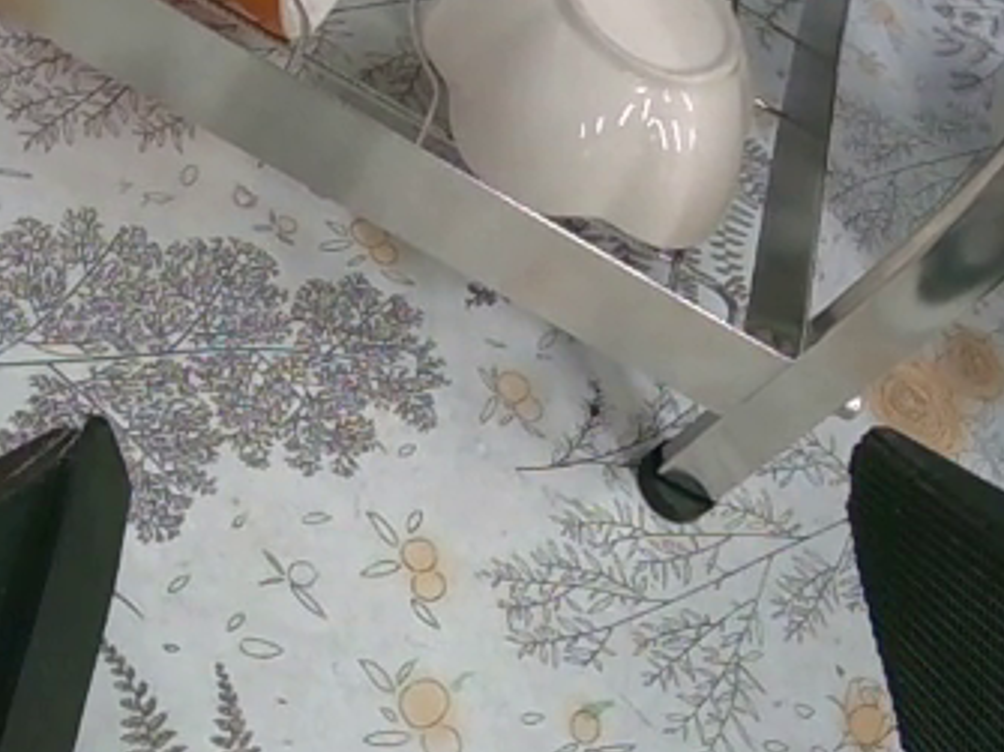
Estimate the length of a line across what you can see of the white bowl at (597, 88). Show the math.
Actual size ≈ 9.1 cm
Opposite edges: (418, 21), (747, 124)
Size in the image = sqrt((747 - 418)^2 + (124 - 21)^2) = 345 px
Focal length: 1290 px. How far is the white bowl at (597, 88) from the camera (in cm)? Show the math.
Depth = focal length * actual size / size in the image = 1290 * 9.1 / 345 = 34.0 cm
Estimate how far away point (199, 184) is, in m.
0.351
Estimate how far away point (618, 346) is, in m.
0.315
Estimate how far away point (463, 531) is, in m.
0.331
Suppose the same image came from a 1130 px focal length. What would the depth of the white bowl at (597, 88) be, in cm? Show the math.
Depth = focal length * actual size / size in the image = 1130 * 9.1 / 345 = 29.8 cm
